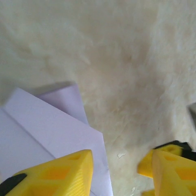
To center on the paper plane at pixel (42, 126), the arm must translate left.
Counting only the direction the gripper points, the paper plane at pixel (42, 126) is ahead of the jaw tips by sixty-five millimetres.
